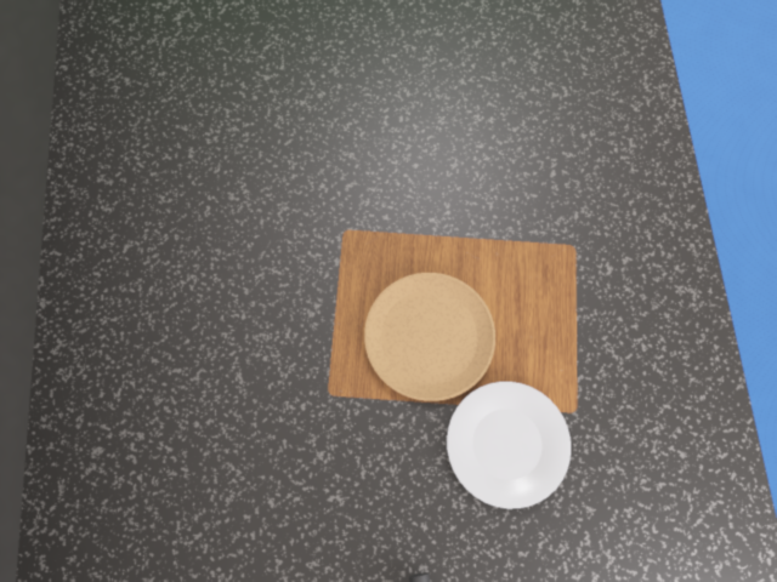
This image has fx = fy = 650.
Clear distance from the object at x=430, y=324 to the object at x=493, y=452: 0.8 cm
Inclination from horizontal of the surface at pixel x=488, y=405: 20 deg
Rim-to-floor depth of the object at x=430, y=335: 1.2 cm
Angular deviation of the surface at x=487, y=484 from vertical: 70 deg
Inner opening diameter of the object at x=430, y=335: 20.9 cm
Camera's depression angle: 74 deg
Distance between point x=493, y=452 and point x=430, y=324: 23.2 cm
